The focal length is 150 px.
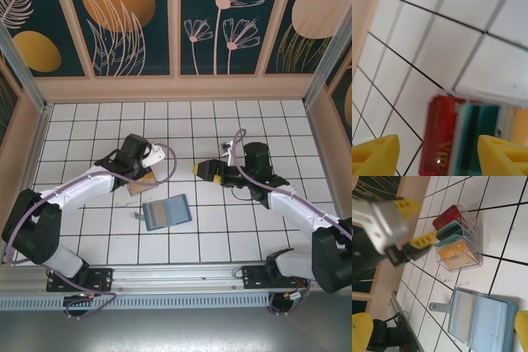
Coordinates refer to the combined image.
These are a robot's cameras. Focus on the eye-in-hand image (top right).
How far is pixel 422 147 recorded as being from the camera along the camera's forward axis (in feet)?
0.51

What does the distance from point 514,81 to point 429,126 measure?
0.11 meters

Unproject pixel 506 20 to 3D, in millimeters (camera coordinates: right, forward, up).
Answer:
(82, 180, 84)

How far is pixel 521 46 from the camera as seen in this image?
0.556ft

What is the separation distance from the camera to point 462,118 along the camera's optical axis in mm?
137

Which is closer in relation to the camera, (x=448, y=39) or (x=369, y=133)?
(x=448, y=39)

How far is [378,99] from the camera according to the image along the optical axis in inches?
13.17

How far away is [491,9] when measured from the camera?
0.19m

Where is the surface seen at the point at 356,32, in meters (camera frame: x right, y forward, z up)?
(-0.226, 0.383, 0.150)

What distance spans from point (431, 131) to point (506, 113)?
0.245ft

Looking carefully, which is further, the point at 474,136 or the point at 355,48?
the point at 355,48

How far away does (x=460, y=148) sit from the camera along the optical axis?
0.453 feet

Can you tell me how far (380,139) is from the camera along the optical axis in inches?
3.23

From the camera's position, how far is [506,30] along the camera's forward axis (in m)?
0.18

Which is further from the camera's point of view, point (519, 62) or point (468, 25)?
point (468, 25)

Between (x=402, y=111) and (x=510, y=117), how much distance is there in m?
0.21

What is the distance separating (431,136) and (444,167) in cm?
3.6
